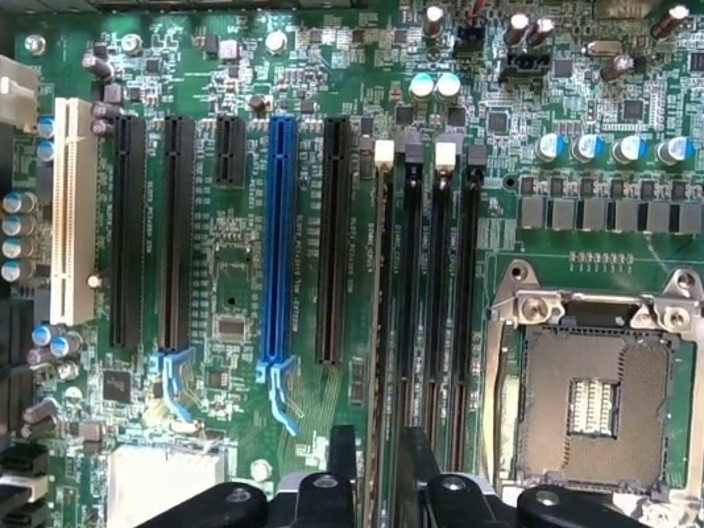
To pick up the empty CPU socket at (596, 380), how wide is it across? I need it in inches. ~1.9 inches.
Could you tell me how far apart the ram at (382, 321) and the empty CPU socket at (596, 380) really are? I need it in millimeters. ~79 millimeters.
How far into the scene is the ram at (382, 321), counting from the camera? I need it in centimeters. ~19.3 centimeters.
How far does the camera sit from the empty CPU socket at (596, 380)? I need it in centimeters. ~18.5 centimeters.
